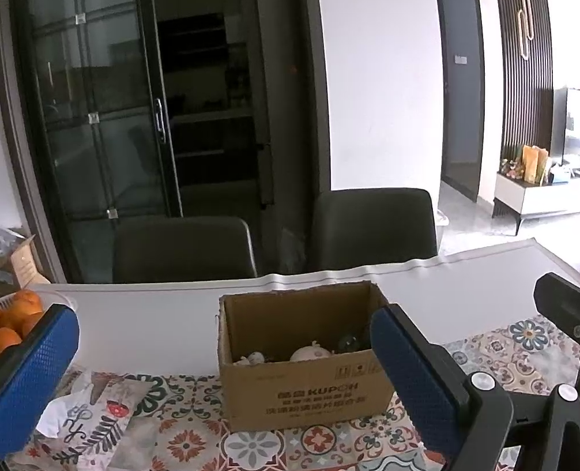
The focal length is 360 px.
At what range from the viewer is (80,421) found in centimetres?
36.9

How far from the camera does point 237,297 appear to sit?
51.0cm

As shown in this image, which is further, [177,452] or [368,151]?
[368,151]

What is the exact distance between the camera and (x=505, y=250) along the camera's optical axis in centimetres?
86.4

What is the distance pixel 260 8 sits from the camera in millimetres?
1439

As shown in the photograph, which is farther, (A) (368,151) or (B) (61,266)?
(B) (61,266)

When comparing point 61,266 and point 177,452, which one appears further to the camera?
point 61,266

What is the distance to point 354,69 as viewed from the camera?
1.41 meters

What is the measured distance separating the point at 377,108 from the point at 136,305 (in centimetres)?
130.1

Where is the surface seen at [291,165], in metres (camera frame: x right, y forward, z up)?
(0.011, 1.793, 0.357)

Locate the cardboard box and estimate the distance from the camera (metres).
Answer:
(303, 385), 0.409 metres

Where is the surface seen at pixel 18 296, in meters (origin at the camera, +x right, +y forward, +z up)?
(-0.551, 0.570, -0.142)

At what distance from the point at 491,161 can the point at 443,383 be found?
3201mm

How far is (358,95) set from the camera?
146.9 cm

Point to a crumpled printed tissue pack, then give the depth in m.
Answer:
(84, 425), 0.369 m

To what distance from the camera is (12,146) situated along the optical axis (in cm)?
131.2

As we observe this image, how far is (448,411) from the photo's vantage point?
0.07 m

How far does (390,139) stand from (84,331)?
4.790ft

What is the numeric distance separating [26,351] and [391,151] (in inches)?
66.33
